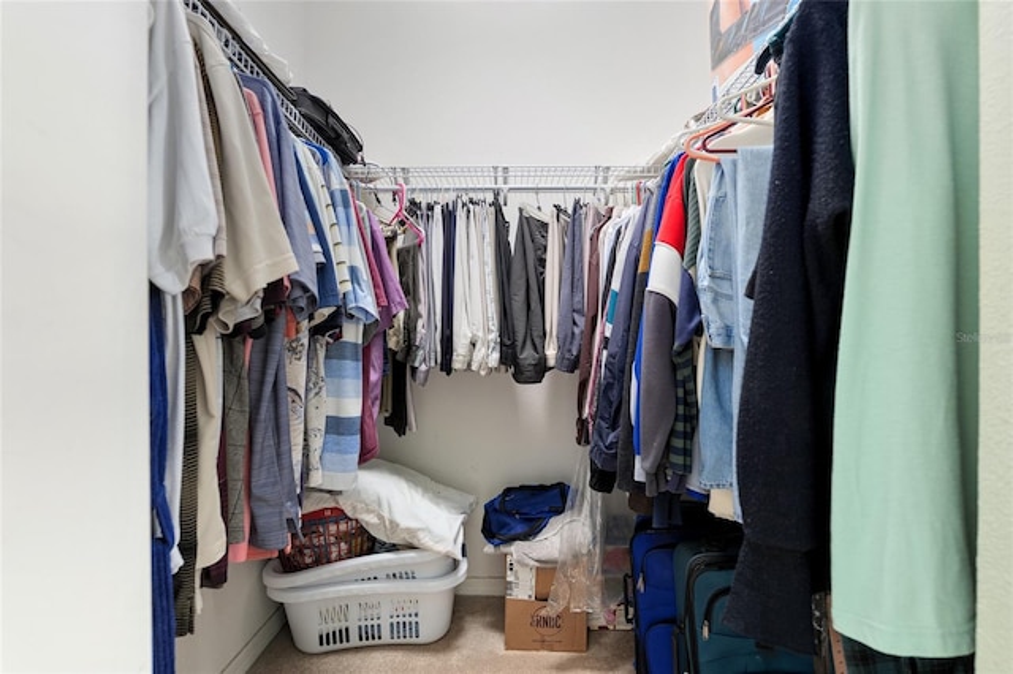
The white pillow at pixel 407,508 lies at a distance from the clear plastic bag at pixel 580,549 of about 0.59 meters.
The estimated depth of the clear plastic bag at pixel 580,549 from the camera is 1.77 meters.
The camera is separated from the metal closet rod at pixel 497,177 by 1.97 meters.
